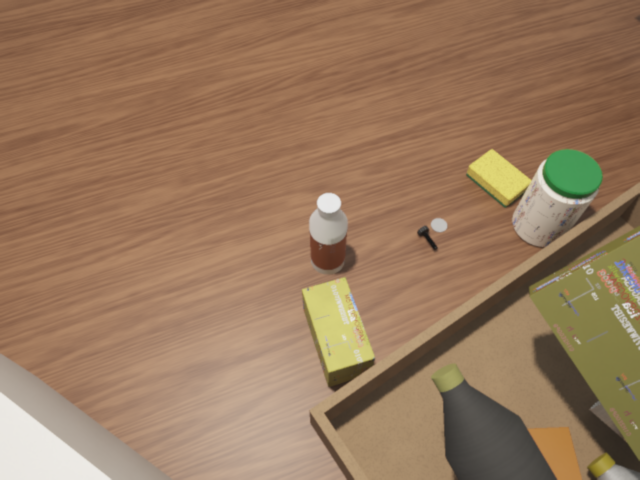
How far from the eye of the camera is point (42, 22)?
112.3 cm

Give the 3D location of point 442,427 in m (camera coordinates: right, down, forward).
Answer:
(0.160, 0.244, 0.718)

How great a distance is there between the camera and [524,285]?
0.820 m

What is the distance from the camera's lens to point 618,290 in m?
0.576

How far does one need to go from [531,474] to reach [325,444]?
259 millimetres

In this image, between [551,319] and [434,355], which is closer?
[551,319]

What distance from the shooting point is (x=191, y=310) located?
0.805 metres

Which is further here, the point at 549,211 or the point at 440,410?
the point at 549,211

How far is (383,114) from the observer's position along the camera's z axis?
99.5 centimetres

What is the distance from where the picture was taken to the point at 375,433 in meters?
0.715

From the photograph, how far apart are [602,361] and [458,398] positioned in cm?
16.8

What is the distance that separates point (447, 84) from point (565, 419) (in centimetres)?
61.7

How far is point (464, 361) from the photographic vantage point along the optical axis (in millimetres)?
762

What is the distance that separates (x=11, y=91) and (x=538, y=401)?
1.038 meters

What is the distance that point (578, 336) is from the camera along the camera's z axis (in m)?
0.595

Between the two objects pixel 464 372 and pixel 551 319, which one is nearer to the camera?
pixel 551 319

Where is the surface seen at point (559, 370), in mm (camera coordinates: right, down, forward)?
(329, 179, 756)
